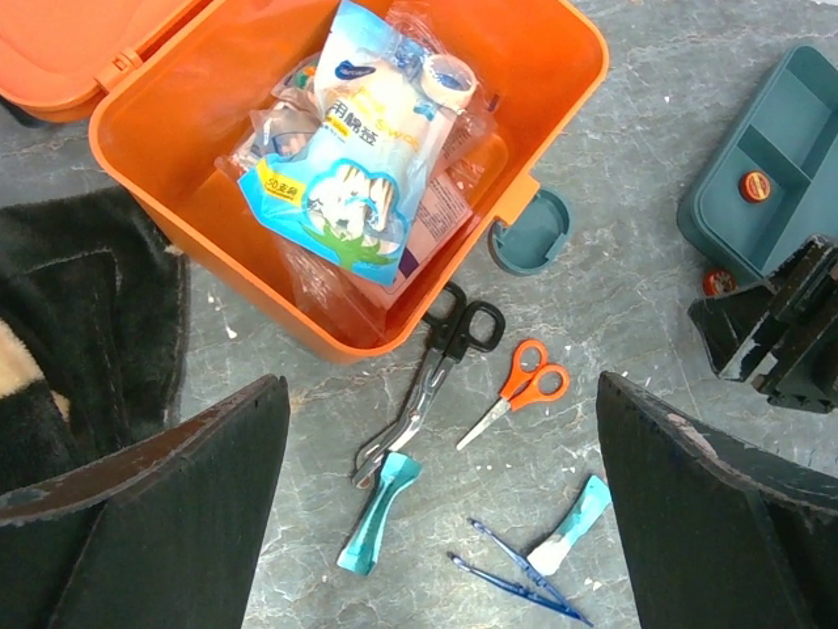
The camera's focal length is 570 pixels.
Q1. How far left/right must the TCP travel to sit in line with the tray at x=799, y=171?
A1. Close to 0.289 m right.

